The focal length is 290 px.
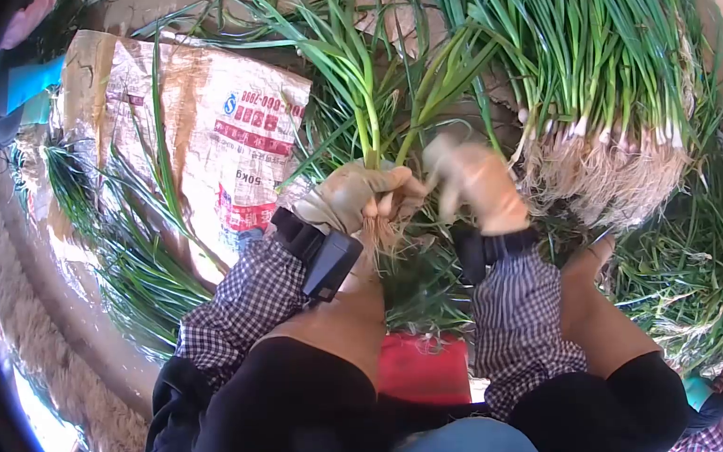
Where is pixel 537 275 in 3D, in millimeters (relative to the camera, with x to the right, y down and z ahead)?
(187, 58, 270)

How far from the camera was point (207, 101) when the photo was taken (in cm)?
44.5

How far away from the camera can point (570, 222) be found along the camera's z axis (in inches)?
16.46

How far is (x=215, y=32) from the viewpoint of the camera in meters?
0.417

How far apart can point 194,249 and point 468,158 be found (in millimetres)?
528

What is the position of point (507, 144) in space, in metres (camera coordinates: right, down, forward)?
(0.245, -0.139, 0.434)

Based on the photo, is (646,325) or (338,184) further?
(646,325)

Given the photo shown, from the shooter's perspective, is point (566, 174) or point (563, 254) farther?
point (563, 254)

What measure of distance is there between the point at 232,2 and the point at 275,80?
25.4cm

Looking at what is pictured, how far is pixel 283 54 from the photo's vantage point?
42.1cm

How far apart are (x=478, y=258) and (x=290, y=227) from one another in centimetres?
20.8

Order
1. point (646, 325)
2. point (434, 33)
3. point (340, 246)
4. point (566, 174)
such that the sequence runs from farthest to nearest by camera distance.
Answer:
point (646, 325)
point (434, 33)
point (566, 174)
point (340, 246)

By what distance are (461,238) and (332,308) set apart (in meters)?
0.176

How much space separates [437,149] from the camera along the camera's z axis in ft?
0.992

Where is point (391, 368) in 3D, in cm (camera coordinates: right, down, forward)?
(4.9, 27.9, 51.5)

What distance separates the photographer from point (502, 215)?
286 mm

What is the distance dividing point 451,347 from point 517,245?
1.074 ft

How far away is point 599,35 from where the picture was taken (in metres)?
0.242

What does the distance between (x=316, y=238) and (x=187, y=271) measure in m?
0.455

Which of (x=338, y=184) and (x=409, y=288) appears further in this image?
(x=409, y=288)

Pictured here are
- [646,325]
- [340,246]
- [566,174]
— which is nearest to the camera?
[340,246]

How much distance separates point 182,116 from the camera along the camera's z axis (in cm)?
45.1

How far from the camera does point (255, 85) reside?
1.316 feet
